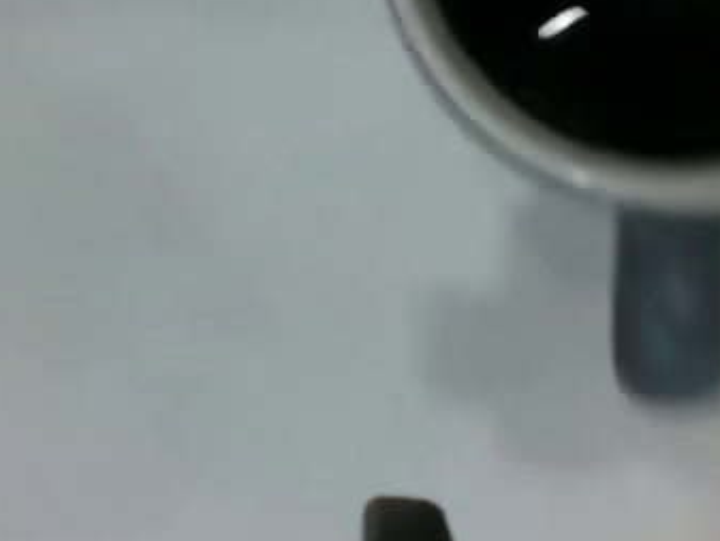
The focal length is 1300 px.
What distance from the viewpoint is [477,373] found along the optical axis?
0.29 metres

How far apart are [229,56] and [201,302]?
0.188 feet

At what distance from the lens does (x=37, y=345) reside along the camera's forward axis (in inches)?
12.17

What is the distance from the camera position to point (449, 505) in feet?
0.99

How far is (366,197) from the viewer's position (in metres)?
0.29

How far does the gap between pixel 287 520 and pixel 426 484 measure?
0.03 metres

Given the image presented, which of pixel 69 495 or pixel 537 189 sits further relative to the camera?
pixel 69 495

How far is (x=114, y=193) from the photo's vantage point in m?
0.30

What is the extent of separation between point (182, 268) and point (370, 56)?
0.07m

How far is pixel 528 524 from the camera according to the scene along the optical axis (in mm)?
298

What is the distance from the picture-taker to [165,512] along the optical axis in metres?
0.31

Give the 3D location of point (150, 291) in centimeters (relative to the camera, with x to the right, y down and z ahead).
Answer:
(-4.9, 0.5, 30.1)

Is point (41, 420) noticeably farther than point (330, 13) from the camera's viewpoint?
Yes

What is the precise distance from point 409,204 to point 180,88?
0.189ft

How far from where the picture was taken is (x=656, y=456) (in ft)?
0.95

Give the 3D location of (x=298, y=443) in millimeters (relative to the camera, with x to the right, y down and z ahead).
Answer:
(-14, 40, 303)

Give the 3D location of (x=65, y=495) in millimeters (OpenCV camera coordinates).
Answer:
(-72, 55, 316)

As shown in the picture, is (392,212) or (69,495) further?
(69,495)

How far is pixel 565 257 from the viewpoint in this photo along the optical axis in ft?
0.93

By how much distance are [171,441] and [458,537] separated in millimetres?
70

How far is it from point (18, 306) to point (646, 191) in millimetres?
166
